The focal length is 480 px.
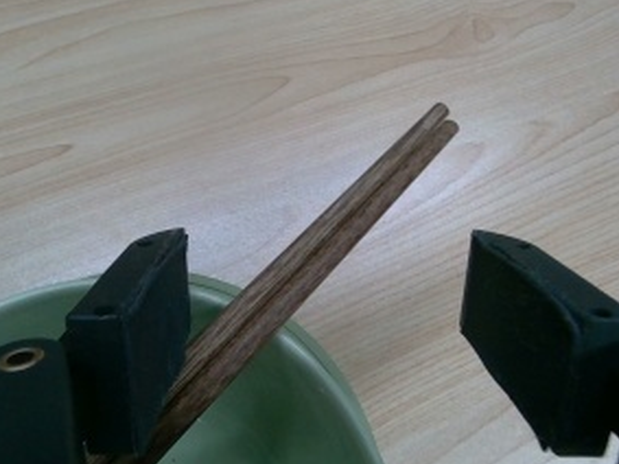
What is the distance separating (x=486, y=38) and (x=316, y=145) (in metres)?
0.110

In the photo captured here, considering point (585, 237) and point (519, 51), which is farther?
point (519, 51)

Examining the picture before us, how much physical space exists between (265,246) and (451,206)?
0.080 metres

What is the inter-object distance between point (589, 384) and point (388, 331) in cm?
10.9

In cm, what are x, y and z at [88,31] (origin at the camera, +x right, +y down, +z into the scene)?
(-10.1, -9.2, 21.2)

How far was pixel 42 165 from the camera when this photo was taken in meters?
0.184

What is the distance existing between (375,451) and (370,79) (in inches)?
6.74

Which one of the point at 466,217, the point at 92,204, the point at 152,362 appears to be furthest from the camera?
the point at 466,217

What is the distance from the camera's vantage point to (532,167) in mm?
216

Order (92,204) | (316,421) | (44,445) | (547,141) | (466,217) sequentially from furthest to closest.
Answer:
1. (547,141)
2. (466,217)
3. (92,204)
4. (316,421)
5. (44,445)

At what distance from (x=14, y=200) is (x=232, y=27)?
0.124 m

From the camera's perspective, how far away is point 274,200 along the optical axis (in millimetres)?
192

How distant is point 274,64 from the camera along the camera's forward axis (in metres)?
0.218

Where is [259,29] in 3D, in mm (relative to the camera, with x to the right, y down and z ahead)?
(-24, -96, 225)

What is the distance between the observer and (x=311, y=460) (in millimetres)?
115

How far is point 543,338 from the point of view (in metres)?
0.078

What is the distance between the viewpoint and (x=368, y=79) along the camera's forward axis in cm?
22.2

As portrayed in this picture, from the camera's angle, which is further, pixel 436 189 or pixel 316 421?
pixel 436 189

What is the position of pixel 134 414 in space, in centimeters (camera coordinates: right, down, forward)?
(-2.6, 2.7, 6.8)

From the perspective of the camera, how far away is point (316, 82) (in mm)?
218

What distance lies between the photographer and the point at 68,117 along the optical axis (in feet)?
0.636

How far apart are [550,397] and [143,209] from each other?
153mm

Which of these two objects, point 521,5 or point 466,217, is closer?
point 466,217
